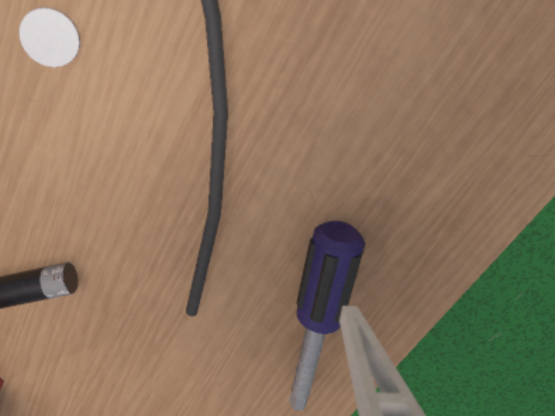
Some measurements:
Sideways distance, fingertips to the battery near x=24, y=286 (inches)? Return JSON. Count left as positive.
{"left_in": 3.0}
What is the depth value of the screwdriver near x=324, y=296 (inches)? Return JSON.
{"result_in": 8.5}
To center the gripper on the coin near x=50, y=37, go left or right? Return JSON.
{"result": "left"}
